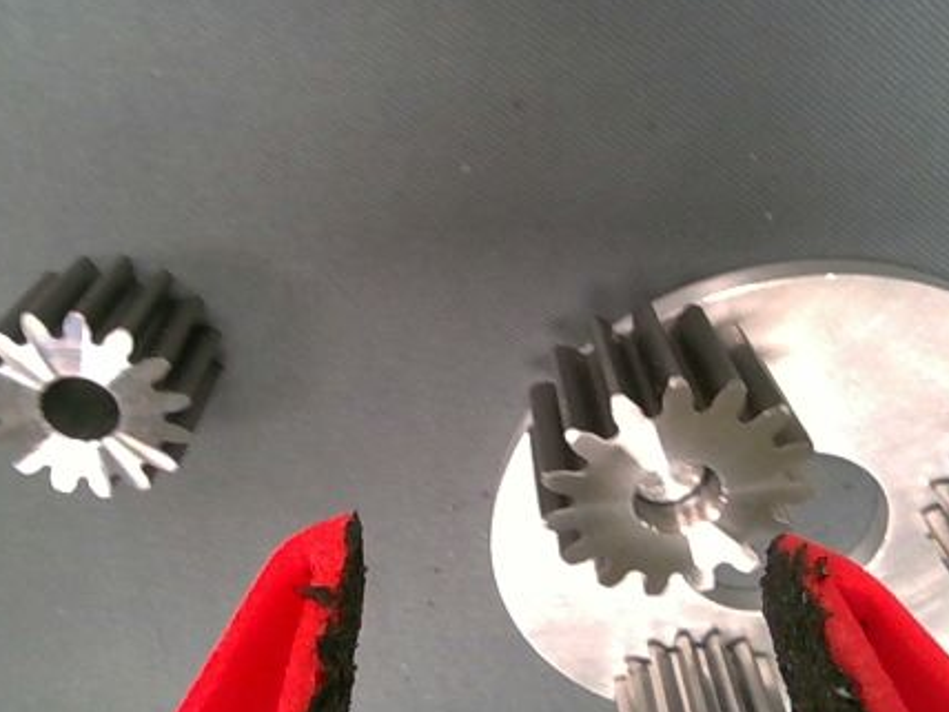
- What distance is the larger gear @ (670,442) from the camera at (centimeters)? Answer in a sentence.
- Along the camera's viewing axis, the larger gear @ (670,442) is 15.4 centimeters out.
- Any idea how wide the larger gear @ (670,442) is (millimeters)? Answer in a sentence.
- The larger gear @ (670,442) is approximately 48 millimeters in width.
